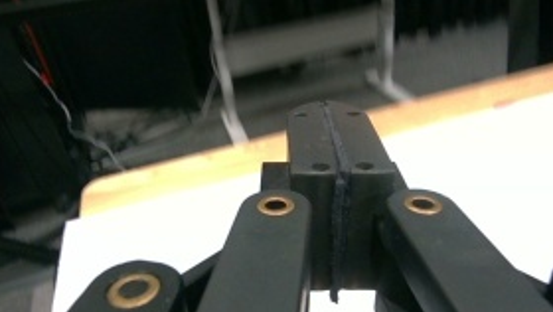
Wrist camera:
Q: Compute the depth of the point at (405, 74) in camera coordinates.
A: 2321 millimeters
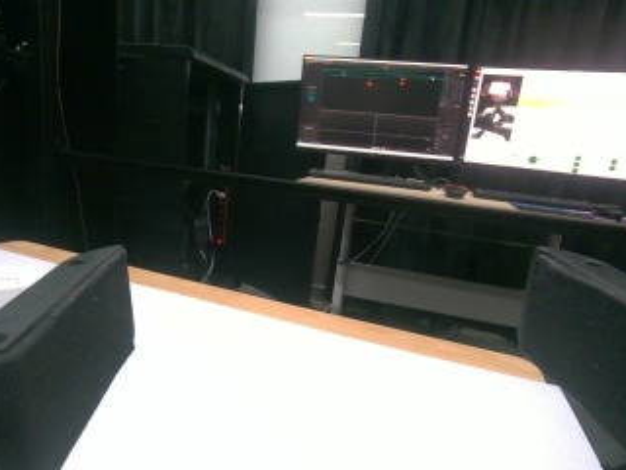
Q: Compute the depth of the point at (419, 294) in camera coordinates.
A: 1815 millimeters
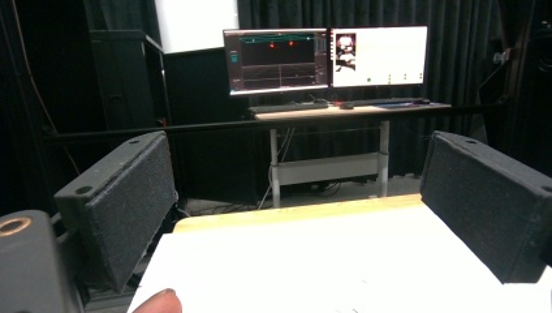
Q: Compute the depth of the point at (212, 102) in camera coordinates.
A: 2052 millimeters
